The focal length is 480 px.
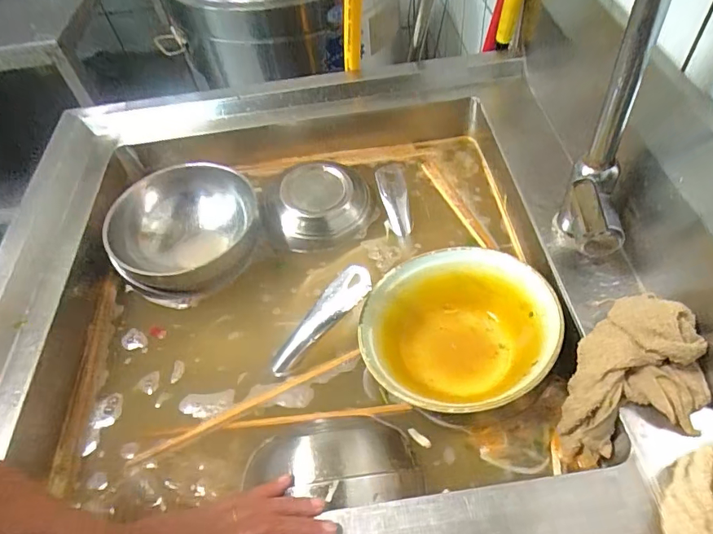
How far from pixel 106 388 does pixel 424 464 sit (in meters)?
0.341

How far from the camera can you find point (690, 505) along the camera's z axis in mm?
305

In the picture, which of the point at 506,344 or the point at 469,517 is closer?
the point at 469,517

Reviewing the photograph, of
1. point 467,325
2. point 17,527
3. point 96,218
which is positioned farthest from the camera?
point 96,218

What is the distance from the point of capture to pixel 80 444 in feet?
1.576

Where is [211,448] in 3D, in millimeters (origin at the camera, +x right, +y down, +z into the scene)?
(-140, 175, 469)

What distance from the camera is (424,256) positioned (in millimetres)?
544

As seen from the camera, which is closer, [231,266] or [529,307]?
[529,307]

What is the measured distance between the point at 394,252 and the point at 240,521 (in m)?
0.344

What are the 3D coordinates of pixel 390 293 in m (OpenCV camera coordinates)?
(0.039, 0.030, 0.537)

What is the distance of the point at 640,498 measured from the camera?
33.7 cm

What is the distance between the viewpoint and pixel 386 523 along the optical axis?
35.0 centimetres

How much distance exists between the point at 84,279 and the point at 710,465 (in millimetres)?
680

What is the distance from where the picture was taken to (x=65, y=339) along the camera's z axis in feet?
2.025

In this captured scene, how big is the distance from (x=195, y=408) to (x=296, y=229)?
0.782ft

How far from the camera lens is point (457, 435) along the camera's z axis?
0.449m

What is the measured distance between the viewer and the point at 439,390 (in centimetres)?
49.5

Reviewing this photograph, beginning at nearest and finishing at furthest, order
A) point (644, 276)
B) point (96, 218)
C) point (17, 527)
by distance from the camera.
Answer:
point (17, 527) → point (644, 276) → point (96, 218)

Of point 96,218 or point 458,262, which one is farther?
point 96,218

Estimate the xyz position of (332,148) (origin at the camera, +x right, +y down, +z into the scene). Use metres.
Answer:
(-0.035, -0.178, 0.720)

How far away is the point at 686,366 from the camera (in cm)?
37.5

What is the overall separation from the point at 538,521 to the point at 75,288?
23.12 inches

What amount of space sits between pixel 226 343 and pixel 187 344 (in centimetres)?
4.6
